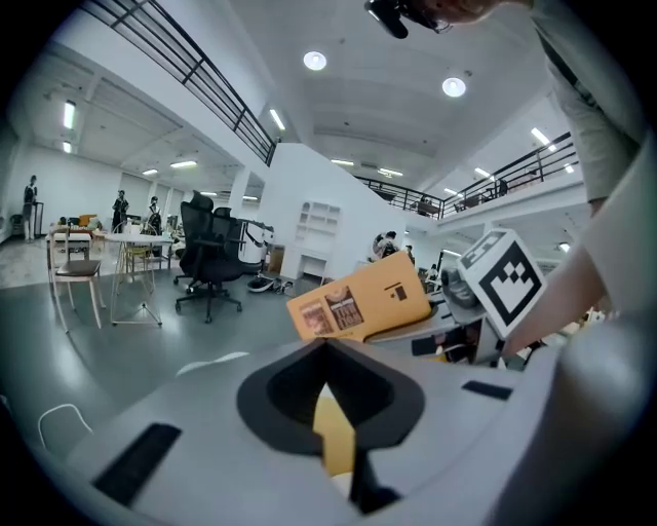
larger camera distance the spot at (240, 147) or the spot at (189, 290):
the spot at (240, 147)
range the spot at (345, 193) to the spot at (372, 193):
0.65 m
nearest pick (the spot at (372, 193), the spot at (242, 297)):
the spot at (242, 297)
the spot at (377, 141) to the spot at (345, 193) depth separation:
1.68 m
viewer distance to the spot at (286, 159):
3.63 m
